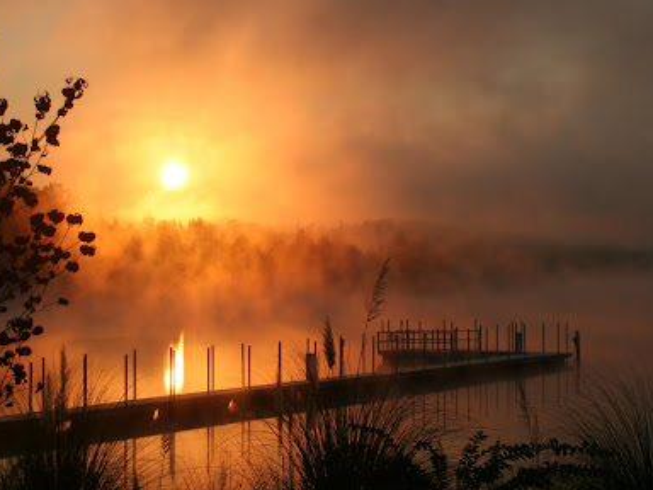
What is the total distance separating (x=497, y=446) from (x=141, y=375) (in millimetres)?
48545

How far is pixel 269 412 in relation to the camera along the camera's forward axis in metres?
32.5

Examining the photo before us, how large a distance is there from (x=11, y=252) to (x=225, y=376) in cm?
4607

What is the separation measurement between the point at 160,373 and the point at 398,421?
48.0m

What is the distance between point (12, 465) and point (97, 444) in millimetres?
816

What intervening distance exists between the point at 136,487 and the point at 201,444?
16853 millimetres

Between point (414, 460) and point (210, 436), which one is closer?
point (414, 460)

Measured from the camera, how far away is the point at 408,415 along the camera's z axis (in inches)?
422

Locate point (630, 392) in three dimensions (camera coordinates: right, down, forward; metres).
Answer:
(3.14, 1.52, 10.93)

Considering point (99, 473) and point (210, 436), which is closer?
point (99, 473)

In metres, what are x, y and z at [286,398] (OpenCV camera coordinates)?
(-0.43, 1.66, 11.65)

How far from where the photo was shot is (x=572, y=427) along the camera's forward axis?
37.1 feet

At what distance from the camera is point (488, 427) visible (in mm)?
26791

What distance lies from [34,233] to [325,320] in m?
4.00

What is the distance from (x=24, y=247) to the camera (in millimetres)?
8345

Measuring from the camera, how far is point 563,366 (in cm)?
6372

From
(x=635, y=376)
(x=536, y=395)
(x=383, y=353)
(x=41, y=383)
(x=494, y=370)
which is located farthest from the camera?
(x=383, y=353)

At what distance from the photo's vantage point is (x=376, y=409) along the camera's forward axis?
1033 centimetres

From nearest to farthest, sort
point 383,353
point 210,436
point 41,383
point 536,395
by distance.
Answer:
point 41,383 → point 210,436 → point 536,395 → point 383,353

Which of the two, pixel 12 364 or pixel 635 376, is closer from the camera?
pixel 12 364

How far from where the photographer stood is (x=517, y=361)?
196 feet

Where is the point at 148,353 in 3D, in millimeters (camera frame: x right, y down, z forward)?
(-12441, 7557, 75999)

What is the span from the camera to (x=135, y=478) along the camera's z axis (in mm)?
11471
